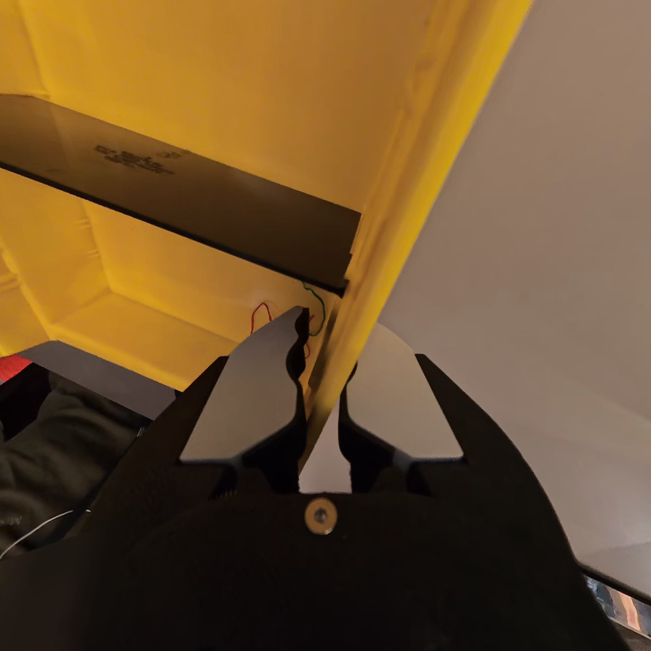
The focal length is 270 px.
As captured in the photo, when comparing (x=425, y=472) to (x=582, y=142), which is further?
(x=582, y=142)

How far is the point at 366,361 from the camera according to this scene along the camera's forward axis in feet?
0.305

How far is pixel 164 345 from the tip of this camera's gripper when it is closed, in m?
0.129

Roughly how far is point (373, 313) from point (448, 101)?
0.140 ft

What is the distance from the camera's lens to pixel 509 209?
0.398 ft

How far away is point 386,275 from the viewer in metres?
0.063

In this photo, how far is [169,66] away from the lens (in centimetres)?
12.6

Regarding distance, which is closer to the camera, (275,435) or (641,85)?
(275,435)

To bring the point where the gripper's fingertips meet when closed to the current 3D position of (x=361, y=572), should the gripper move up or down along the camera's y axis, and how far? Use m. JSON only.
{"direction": "down", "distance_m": 0.046}

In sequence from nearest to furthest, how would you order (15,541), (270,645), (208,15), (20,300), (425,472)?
(270,645) → (425,472) → (208,15) → (20,300) → (15,541)

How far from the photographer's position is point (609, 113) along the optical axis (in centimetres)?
9.7

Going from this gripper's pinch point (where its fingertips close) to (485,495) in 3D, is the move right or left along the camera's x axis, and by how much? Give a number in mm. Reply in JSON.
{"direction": "right", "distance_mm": 34}

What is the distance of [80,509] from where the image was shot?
0.335 metres

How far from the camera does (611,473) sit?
192 mm

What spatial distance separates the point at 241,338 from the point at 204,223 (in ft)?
0.407

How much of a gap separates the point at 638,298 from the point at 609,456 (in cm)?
12.4

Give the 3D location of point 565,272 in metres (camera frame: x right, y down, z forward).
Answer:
(0.114, -0.025, 0.130)

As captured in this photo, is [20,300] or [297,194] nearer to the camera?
[297,194]

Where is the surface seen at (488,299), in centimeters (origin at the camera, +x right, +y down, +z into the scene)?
(8.8, -1.4, 14.7)

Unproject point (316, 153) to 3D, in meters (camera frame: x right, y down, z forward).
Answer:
(-0.004, -0.082, 0.129)

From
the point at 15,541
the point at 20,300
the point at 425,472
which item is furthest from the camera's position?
the point at 15,541

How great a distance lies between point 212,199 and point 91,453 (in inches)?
17.56

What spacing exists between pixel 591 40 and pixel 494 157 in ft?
0.122

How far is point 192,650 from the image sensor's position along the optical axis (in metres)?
0.037

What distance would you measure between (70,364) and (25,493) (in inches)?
6.20

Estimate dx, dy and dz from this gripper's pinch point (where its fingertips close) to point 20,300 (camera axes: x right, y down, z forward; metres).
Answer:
(-0.189, -0.009, 0.025)

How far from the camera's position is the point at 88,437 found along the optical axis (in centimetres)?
38.9
